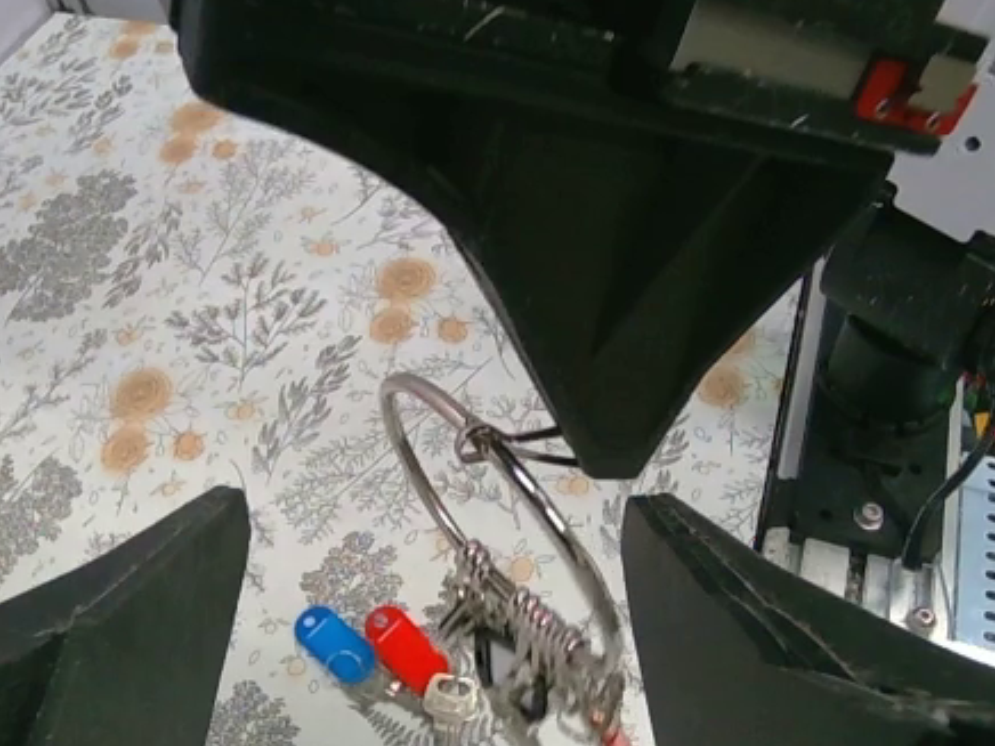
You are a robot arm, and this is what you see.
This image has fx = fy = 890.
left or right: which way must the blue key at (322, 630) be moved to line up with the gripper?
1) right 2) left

1

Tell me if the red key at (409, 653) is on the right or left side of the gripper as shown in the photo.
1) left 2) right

1

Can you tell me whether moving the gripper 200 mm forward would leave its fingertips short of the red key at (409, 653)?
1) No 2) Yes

1

